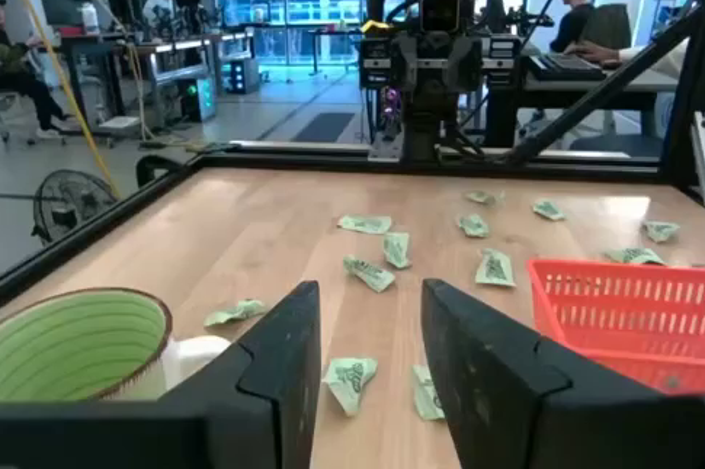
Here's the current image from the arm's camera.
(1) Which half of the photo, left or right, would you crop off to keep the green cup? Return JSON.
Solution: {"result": "right"}
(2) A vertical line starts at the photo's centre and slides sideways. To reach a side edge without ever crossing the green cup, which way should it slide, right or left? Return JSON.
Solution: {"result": "right"}
